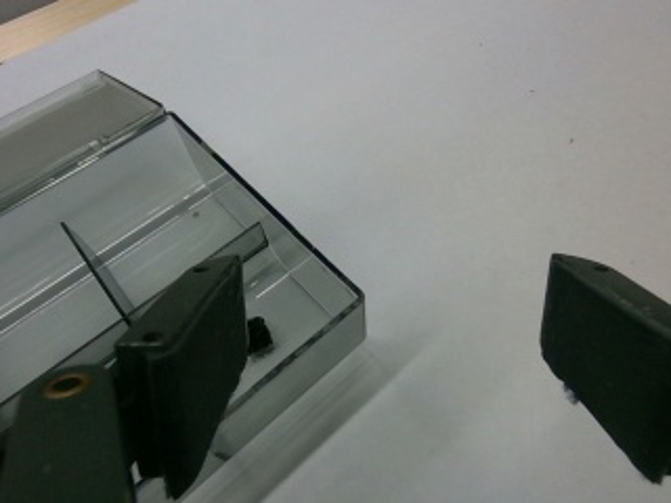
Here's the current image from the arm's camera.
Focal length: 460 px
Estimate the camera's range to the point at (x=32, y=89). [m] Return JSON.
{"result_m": 0.287}
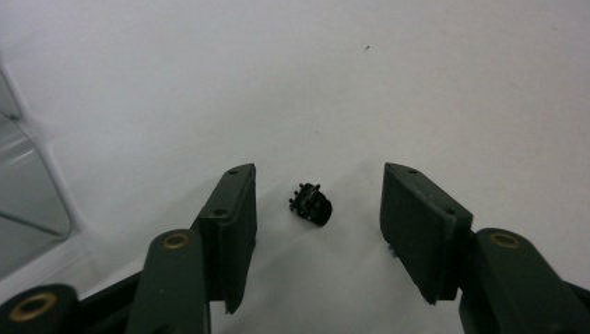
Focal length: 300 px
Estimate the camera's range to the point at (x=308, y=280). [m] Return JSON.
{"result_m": 0.106}
